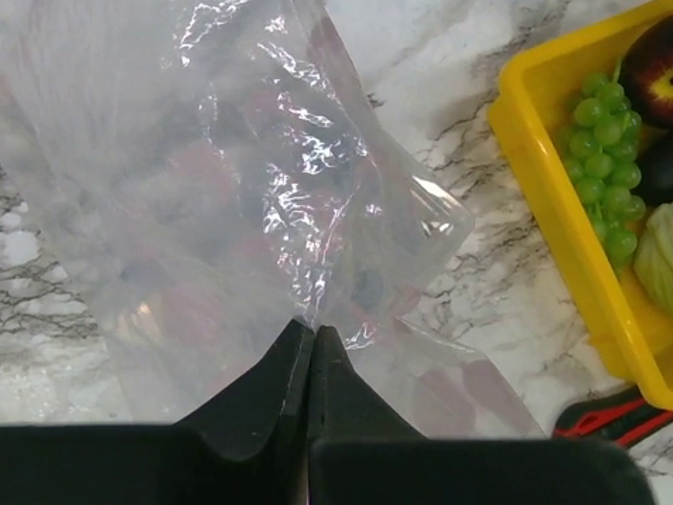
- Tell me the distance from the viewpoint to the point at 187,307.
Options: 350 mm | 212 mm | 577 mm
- 350 mm
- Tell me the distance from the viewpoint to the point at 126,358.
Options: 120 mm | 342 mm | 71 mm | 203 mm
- 342 mm
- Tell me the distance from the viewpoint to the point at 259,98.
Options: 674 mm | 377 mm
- 377 mm
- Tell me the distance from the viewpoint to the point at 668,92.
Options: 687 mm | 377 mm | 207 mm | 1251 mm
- 377 mm
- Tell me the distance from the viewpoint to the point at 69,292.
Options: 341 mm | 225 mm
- 341 mm
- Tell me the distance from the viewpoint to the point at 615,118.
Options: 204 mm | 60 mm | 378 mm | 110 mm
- 378 mm
